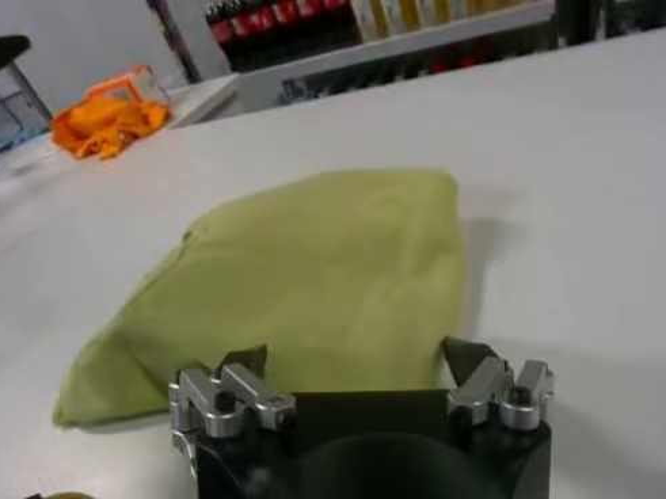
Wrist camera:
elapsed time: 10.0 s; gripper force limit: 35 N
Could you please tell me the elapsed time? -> The elapsed time is 10.0 s.
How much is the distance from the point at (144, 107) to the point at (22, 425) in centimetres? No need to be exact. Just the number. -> 75
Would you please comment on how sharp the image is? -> The image is somewhat blurry and soft, especially in the background.
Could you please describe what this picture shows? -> A robot gripper is positioned in front of a yellowish-green piece of fabric on a white surface, with a crumpled orange item and shelves of bottles in the background.
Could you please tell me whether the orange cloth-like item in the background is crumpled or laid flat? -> It is crumpled.
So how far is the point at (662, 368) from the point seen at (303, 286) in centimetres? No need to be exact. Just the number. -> 20
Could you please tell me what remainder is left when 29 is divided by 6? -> The remainder is 5.
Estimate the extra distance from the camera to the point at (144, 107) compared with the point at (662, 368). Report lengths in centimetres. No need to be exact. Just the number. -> 73
